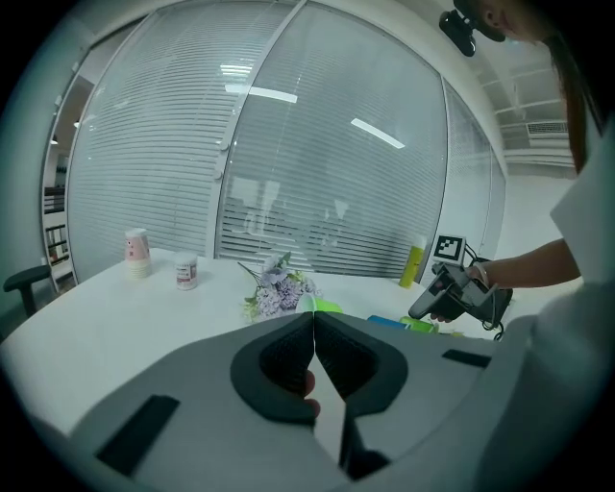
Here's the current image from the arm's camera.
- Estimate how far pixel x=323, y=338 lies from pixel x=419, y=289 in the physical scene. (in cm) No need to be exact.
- I'd say 71 cm.
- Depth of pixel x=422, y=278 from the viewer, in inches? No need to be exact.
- Around 29 in.
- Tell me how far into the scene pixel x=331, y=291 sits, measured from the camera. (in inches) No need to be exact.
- It's about 17 in away.
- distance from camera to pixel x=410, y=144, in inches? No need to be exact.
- 21 in from the camera.
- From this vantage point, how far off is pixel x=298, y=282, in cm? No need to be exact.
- About 30 cm.
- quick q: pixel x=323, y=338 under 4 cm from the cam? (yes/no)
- No.
